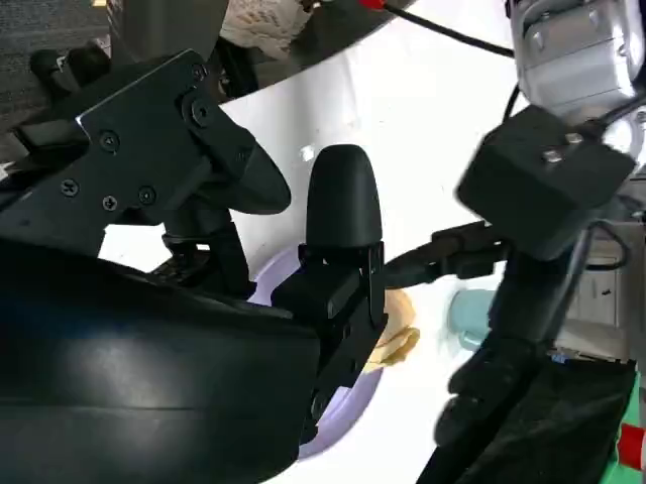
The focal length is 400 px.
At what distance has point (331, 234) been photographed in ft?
0.40

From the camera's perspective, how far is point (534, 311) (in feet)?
0.67

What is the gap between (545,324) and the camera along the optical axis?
20.3cm

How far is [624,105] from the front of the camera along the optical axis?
0.18m

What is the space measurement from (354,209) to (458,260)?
0.475ft

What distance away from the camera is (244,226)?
1.093ft

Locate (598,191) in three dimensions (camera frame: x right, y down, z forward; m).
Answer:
(0.108, -0.019, 0.153)

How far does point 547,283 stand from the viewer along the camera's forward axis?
0.662 ft

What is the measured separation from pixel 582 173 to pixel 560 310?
0.08 meters

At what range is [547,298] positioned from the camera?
0.20m

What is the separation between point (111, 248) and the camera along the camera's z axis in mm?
266

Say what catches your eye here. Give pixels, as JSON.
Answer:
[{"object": "towel", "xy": [396, 341]}]

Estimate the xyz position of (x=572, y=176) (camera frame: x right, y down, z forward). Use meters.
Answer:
(0.100, -0.025, 0.157)
